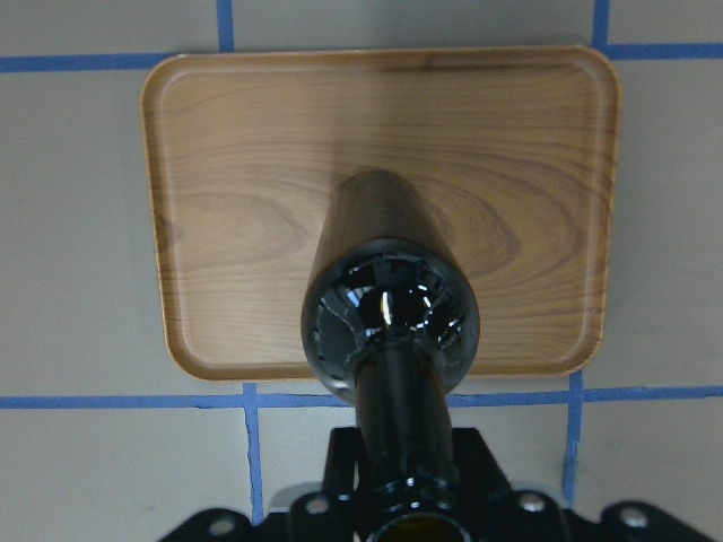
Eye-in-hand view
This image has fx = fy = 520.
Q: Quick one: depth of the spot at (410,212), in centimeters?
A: 24.9 centimeters.
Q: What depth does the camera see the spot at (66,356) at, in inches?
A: 15.3 inches.
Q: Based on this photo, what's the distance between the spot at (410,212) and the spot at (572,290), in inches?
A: 7.1 inches.
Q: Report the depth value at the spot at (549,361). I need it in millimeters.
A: 383 millimeters.
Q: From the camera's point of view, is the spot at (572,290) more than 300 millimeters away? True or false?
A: True.
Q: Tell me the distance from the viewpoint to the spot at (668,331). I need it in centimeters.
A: 38.3 centimeters.
